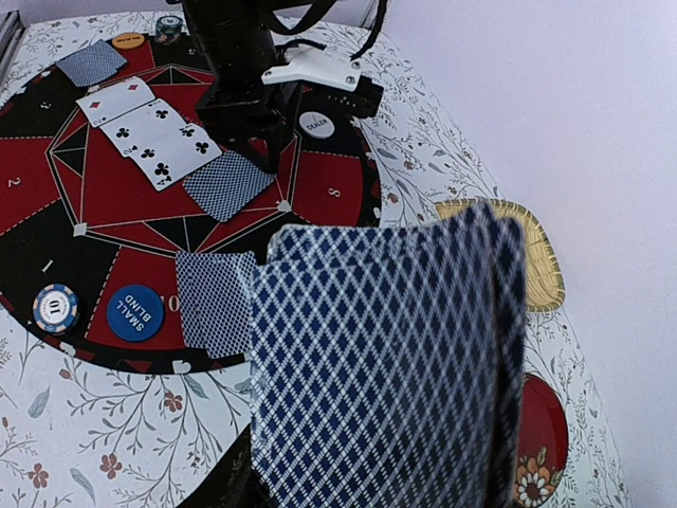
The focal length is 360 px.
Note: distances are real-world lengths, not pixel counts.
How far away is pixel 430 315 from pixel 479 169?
547 mm

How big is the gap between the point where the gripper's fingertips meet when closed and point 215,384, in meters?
0.200

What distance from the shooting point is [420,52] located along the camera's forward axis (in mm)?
626

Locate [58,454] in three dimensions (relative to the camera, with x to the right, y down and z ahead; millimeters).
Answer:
(-209, 150, 181)

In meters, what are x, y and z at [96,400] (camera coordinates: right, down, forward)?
(-0.184, 0.113, 0.214)

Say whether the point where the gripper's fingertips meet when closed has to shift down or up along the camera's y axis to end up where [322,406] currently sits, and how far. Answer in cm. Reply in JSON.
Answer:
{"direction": "up", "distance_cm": 2.3}

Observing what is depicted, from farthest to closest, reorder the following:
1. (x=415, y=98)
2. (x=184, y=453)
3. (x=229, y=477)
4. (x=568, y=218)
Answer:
(x=415, y=98) > (x=568, y=218) > (x=184, y=453) > (x=229, y=477)

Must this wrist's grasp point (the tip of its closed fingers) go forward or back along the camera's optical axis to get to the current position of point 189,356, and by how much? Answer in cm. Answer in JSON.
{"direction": "forward", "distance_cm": 16.6}

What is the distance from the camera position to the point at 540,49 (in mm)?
421

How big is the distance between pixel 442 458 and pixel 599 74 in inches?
20.44

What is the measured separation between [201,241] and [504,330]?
291 millimetres

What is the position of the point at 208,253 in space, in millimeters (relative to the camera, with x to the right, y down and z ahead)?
(-116, 2, 306)

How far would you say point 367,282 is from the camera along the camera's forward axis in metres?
0.067

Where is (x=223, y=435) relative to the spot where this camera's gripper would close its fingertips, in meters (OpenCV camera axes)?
(-0.090, 0.088, 0.148)

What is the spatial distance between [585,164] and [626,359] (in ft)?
0.923

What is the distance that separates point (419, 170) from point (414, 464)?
0.456 metres

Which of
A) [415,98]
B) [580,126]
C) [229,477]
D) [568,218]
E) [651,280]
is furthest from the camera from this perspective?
[415,98]

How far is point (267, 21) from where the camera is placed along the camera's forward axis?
219mm

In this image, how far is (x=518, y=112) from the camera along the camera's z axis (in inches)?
19.01

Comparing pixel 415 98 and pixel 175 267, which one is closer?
pixel 175 267

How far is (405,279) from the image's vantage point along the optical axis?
0.067 m

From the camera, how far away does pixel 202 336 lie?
26.6 centimetres

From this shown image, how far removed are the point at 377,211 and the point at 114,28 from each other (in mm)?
489

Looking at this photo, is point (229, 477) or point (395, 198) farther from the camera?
point (395, 198)

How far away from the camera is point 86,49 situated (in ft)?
1.171

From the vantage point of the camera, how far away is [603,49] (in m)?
0.338
